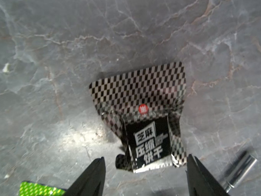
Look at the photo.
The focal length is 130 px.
claw alignment to the metal shaft @ (241, 171) (cm):
right by 9.2; down by 2.7
the metal shaft @ (241, 171) forward separation from the gripper tips along the approach axis (cm):
1.7
